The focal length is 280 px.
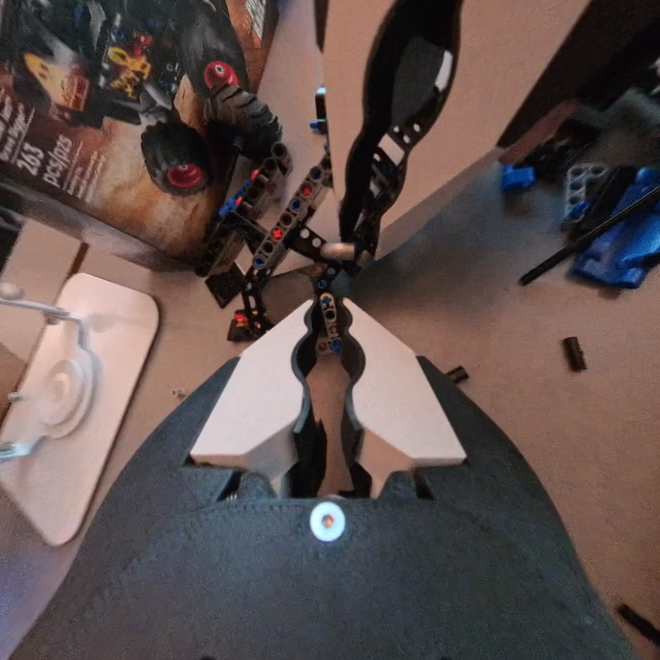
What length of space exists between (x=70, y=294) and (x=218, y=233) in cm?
28.6

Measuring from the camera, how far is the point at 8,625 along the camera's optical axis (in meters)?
0.24

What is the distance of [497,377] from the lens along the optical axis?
146 millimetres

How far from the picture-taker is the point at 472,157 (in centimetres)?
7.9

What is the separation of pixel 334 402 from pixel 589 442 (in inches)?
4.99

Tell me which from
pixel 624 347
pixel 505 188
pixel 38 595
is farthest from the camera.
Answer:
pixel 38 595

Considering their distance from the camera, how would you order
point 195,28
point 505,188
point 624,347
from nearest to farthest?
point 624,347
point 505,188
point 195,28

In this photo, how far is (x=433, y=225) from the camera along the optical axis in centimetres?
17.4

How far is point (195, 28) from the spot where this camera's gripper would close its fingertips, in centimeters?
22.4

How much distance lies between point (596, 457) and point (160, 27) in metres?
0.34

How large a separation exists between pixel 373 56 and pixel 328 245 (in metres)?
0.06

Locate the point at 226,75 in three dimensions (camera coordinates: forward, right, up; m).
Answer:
(0.225, -0.084, 0.207)

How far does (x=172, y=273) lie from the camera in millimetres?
258

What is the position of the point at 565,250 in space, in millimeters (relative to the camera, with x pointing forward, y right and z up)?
(136, 116, 39)

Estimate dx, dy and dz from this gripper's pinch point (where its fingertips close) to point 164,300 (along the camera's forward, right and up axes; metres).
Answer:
(0.102, -0.152, 0.011)

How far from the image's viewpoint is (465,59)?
7.0 cm

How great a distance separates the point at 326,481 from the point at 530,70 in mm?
191

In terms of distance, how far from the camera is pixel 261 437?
0.07 m

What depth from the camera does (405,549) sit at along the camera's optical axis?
46 mm

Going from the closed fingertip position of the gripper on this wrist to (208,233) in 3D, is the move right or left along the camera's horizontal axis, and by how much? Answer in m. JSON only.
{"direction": "left", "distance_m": 0.101}

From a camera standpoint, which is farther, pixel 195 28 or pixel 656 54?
pixel 195 28

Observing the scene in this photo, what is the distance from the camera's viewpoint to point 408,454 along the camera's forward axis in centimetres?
6.4

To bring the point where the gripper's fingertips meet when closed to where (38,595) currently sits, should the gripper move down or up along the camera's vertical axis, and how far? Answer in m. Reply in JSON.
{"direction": "down", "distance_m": 0.244}

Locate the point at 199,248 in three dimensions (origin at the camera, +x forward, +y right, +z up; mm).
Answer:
(233, -110, 69)

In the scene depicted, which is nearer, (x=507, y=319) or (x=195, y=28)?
(x=507, y=319)

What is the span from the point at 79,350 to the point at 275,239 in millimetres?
268

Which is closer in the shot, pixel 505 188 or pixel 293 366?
pixel 293 366
